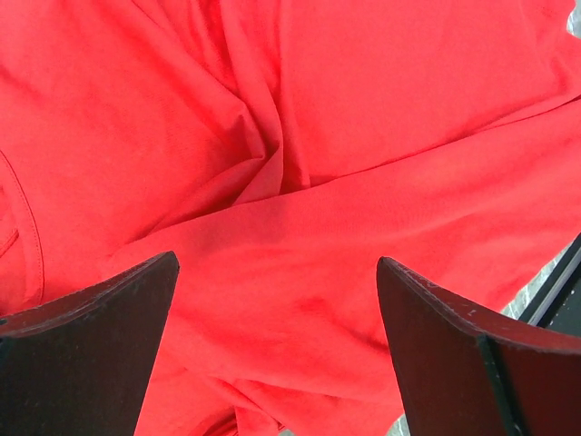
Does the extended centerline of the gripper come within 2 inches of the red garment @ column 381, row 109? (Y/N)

N.

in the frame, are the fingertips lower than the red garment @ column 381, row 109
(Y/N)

Y.

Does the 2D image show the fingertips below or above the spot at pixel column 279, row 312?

Above.

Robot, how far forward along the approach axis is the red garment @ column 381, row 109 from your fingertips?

About 16.9 centimetres.

